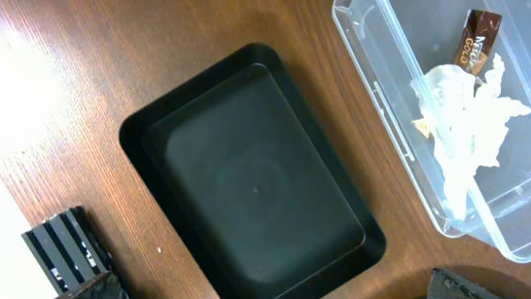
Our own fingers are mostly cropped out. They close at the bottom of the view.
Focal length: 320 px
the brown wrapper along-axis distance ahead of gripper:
0.324 m
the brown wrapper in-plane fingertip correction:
right 0.233 m, then up 0.071 m
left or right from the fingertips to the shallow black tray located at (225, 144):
left
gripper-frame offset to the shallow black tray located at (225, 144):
left 0.059 m, then down 0.055 m, then forward 0.270 m
